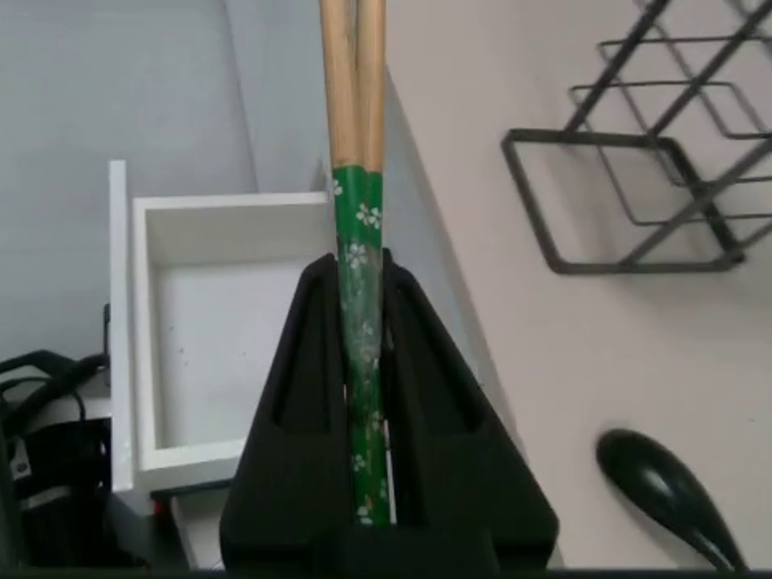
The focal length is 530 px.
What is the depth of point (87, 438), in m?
0.79
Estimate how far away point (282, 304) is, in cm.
75.0
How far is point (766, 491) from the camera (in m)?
0.29
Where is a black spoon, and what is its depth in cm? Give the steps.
Location: (650, 475)
Endpoints: (655, 520), (696, 479)
Apparent size = sqrt((696 - 655)^2 + (520 - 479)^2) = 58 px
Real size: about 3.0 cm
Distance = focal length * real size / apparent size = 530 * 3.0 / 58 = 27.4 cm
